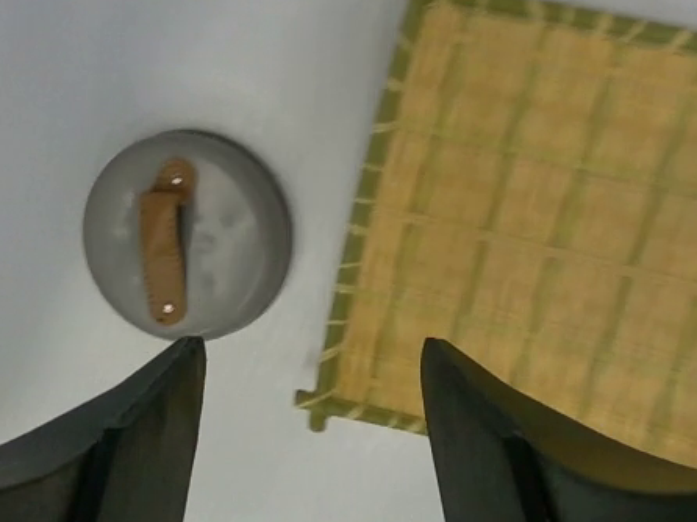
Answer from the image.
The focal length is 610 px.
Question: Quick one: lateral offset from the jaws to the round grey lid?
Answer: left by 3.8 cm

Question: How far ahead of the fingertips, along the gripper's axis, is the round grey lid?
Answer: ~12.6 cm

